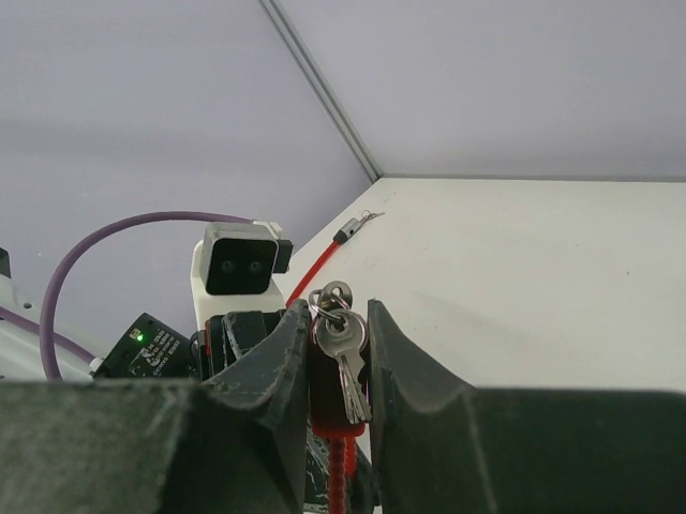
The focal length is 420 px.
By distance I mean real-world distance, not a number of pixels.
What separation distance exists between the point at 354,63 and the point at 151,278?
1.962 feet

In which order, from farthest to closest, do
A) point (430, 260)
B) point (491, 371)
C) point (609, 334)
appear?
point (430, 260)
point (491, 371)
point (609, 334)

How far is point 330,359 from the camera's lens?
4.79 inches

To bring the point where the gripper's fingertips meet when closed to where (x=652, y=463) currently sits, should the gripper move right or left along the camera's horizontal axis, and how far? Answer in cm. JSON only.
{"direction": "right", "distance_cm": 2.4}

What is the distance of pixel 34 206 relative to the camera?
74.4 cm

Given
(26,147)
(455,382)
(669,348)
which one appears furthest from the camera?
(26,147)

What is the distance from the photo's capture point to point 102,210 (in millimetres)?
797

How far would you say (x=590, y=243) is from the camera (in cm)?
46.7

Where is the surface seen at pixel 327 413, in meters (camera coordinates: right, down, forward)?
(-0.005, 0.045, 0.122)

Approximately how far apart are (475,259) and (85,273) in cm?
72.2

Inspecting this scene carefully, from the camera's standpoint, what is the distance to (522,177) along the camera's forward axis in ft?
2.257

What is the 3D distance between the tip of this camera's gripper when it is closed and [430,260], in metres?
0.483

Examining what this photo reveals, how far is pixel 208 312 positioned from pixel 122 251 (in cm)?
68.1

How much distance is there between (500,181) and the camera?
0.681 meters

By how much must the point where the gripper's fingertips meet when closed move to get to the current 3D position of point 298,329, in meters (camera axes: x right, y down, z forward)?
(-0.011, 0.001, -0.038)

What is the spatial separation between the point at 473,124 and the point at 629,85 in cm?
25.0

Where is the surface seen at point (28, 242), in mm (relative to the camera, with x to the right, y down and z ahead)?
(-574, -32, 749)

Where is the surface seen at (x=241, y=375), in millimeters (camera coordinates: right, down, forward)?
(-20, 22, 81)

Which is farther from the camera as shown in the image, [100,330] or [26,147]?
[100,330]

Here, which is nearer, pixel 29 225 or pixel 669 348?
pixel 669 348

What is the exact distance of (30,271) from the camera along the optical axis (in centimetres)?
76.0

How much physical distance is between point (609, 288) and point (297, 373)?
0.412 meters

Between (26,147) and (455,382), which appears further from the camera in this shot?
(26,147)

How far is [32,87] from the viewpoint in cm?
71.3

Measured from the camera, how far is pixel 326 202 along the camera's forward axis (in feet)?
3.332

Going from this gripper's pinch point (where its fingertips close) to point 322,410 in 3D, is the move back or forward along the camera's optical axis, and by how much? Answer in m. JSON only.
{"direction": "back", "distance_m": 0.027}

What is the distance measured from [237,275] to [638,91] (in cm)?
49.2
